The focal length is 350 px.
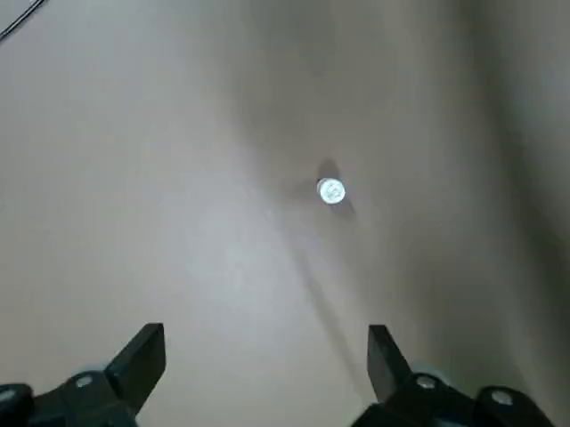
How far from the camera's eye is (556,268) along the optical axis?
58.6 cm

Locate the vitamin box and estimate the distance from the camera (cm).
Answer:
(330,192), 47.4 cm

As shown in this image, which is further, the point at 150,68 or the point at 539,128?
the point at 539,128

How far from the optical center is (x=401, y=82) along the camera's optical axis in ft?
1.649

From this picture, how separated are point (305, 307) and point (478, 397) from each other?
0.480 m

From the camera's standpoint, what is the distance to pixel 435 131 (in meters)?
0.521

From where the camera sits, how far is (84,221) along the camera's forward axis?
506 millimetres

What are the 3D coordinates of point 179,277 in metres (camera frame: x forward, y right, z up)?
(0.536, -0.166, -0.093)

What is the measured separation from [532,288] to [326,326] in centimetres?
36.3

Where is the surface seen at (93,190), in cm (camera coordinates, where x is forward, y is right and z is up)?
(49.9, -28.1, 4.0)

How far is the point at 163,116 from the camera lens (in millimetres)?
486

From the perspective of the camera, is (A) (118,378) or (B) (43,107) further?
(B) (43,107)

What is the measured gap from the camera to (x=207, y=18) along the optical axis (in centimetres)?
46.5

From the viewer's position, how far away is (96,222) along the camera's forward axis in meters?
0.508

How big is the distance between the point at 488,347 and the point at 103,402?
0.685 meters

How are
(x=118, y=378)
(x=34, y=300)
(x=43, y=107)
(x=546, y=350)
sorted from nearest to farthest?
1. (x=118, y=378)
2. (x=43, y=107)
3. (x=34, y=300)
4. (x=546, y=350)

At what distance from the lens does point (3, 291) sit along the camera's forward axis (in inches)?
20.36

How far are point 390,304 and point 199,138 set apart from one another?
0.403m
